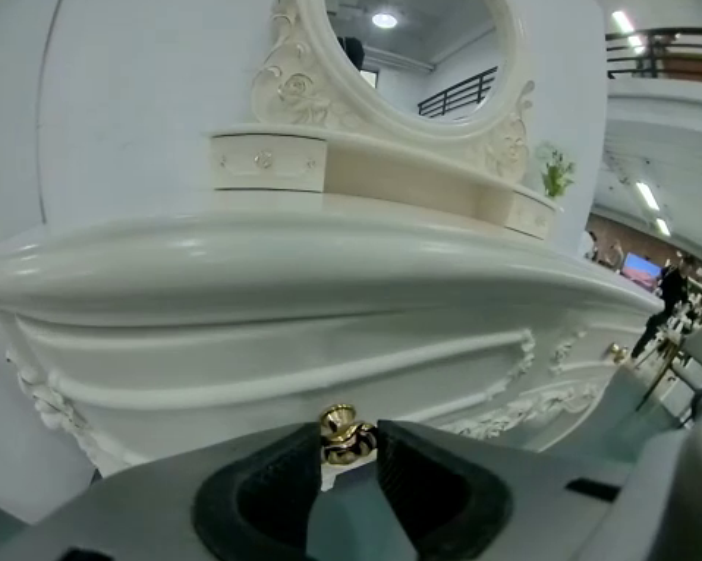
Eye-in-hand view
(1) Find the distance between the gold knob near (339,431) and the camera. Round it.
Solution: Roughly 9 cm from the viewpoint.
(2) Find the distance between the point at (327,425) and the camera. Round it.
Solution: Roughly 9 cm from the viewpoint.
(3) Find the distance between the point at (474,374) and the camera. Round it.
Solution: Roughly 12 cm from the viewpoint.
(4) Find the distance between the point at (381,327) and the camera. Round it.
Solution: Roughly 9 cm from the viewpoint.
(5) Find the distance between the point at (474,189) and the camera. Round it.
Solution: Roughly 46 cm from the viewpoint.
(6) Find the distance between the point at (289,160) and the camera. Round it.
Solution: Roughly 30 cm from the viewpoint.
